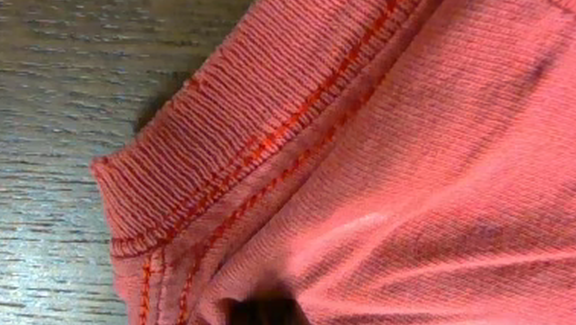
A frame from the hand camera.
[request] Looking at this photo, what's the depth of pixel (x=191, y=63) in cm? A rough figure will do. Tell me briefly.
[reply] Pixel (x=191, y=63) is at a depth of 8 cm.
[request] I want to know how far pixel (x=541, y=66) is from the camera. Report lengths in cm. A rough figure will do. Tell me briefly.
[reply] The range from the camera to pixel (x=541, y=66) is 7 cm.
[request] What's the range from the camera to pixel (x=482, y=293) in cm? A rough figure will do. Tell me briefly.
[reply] By my estimate, pixel (x=482, y=293) is 9 cm from the camera.
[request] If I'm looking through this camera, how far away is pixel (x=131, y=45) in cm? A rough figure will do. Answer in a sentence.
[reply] The estimated depth of pixel (x=131, y=45) from the camera is 8 cm.
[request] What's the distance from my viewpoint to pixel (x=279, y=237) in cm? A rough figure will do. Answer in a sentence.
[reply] From where the picture was taken, pixel (x=279, y=237) is about 9 cm away.
